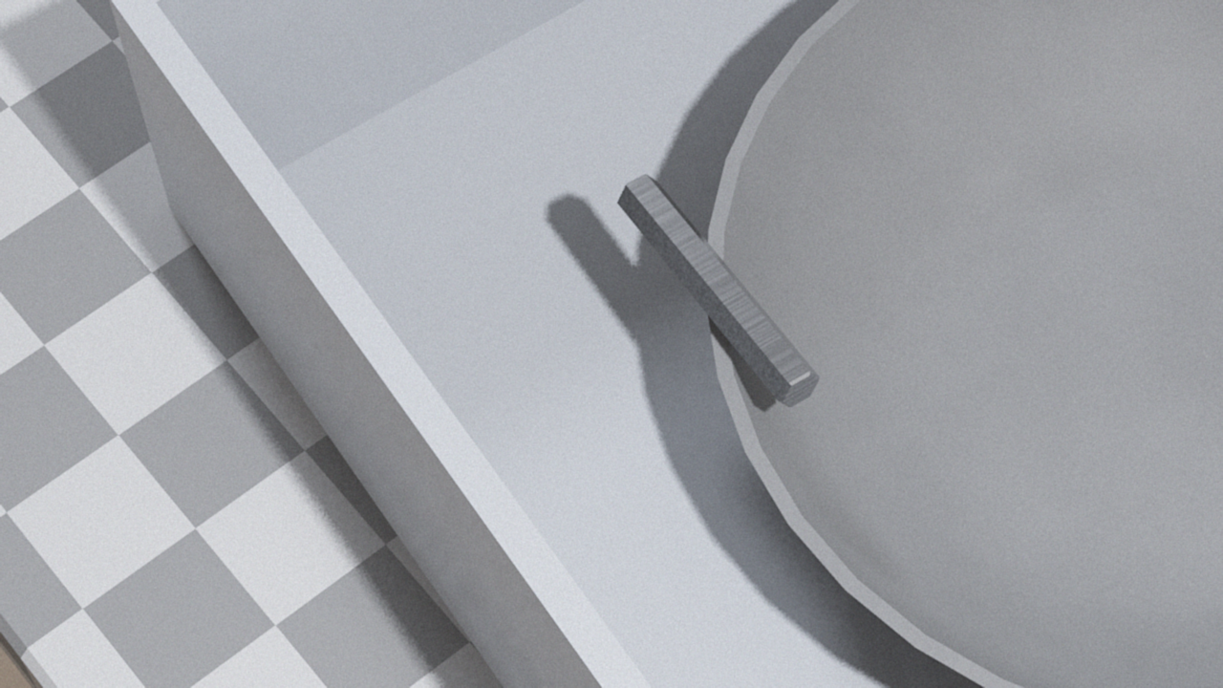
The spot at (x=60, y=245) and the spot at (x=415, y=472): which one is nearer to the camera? The spot at (x=415, y=472).
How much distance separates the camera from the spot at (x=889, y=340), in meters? 0.539m.
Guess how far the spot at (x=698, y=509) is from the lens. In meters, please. 0.530m.
